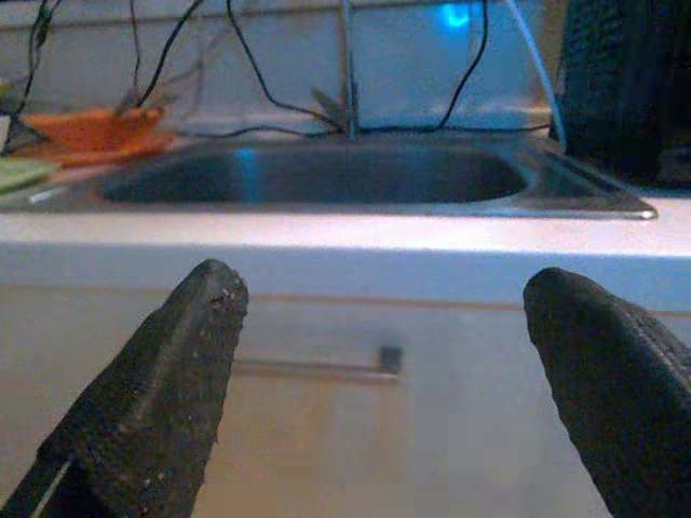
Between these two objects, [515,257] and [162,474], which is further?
[515,257]

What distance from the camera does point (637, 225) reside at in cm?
27.8

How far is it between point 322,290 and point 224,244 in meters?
0.069

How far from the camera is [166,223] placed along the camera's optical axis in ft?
1.018

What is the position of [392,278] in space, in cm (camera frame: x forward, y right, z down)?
(27.2, 2.7, 1.3)

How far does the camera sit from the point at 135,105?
2.425 ft

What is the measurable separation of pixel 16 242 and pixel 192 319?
29.8 centimetres

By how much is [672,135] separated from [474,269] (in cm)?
22.2

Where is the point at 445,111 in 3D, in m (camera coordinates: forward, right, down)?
(0.692, 0.153, -0.234)

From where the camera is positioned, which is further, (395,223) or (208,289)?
(395,223)

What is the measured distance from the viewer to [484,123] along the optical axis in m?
0.689

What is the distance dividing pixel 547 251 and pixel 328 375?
16.4 centimetres

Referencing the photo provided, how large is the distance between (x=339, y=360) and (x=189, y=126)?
0.606 meters

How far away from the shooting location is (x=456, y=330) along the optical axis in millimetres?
286

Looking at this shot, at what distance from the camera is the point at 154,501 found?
60mm

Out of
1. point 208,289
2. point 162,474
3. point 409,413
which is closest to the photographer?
point 162,474

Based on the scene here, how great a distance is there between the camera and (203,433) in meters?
0.076

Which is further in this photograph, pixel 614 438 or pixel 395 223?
pixel 395 223

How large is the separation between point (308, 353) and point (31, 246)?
20.3 centimetres

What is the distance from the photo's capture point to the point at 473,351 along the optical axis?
0.954 ft

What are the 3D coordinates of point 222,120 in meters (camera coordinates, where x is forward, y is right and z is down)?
(0.745, -0.215, -0.237)

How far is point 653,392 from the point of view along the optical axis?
0.203 ft

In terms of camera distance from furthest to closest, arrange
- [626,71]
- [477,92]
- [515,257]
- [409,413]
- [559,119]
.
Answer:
[477,92], [559,119], [626,71], [409,413], [515,257]
